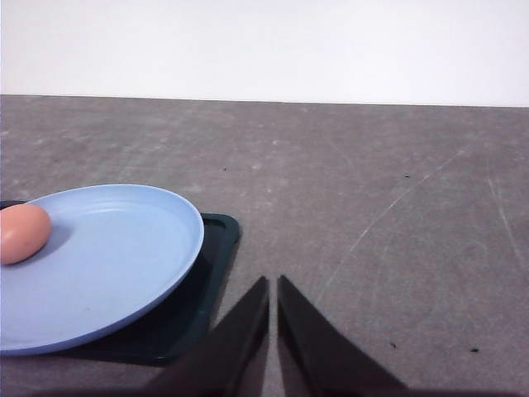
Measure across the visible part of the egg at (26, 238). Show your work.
True span ≈ 4.9 cm
Edges: (26, 203), (26, 260)
Span in pixels = 260 - 203 = 57 px
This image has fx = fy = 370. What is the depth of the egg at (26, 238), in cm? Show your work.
Depth = focal length · true span / span in pixels = 370 · 4.9 / 57 = 31.8 cm
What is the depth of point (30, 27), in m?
0.699
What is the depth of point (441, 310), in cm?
27.9
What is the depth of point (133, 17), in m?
0.671
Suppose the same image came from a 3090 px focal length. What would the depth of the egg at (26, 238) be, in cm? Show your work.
Depth = focal length · true span / span in pixels = 3090 · 4.9 / 57 = 265.6 cm
